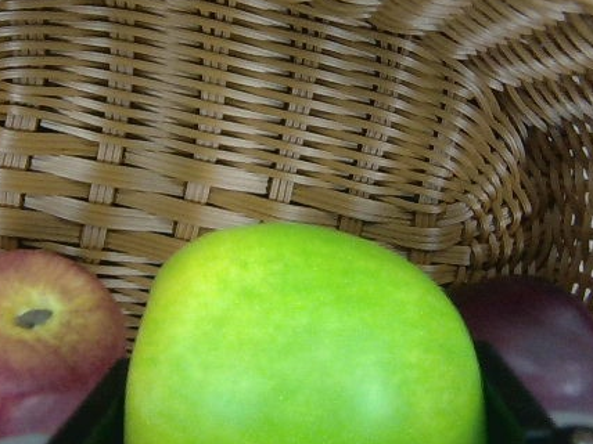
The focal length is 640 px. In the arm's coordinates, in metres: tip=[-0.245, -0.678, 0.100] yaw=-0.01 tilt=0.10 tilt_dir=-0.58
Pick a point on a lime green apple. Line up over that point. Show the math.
Lime green apple: at (295, 345)
Going straight down, the gripper lands at: (257, 244)
Error right in the image: about -0.004 m
Error up in the image: about 0.022 m, ignoring height (the point only appears below the landing spot because of the viewpoint)
Image right, in the arm's axes = (cos(yaw), sin(yaw)) = (cos(-0.01), sin(-0.01)) = (1.000, -0.010)
Image up, in the arm's axes = (-sin(yaw), cos(yaw)) = (0.010, 1.000)
Move = error right * image right + error up * image up = -0.004 * (1.000, -0.010) + 0.022 * (0.010, 1.000) = (-0.004, 0.022) m
Target = tip + move = (-0.245, -0.678) + (-0.004, 0.022) = (-0.249, -0.656) m
Length of the move = sqrt((-0.004)^2 + 0.022^2) = 0.022 m
Lined up to begin with (within 0.02 m)? 0.022 >= 0.02, so no
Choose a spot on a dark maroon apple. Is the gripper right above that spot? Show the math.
Dark maroon apple: at (3, 343)
Going straight down, the gripper lands at: (257, 244)
Error right in the image: about -0.080 m
Error up in the image: about -0.004 m
Image right, in the arm's axes = (cos(yaw), sin(yaw)) = (cos(-0.01), sin(-0.01)) = (1.000, -0.010)
Image up, in the arm's axes = (-sin(yaw), cos(yaw)) = (0.010, 1.000)
Move = error right * image right + error up * image up = -0.080 * (1.000, -0.010) + (-0.004) * (0.010, 1.000) = (-0.080, -0.003) m
Target = tip + move = (-0.245, -0.678) + (-0.080, -0.003) = (-0.325, -0.681) m
Length of the move = sqrt((-0.080)^2 + (-0.003)^2) = 0.080 m
Lined up (within 0.02 m)? 0.080 >= 0.02, so no
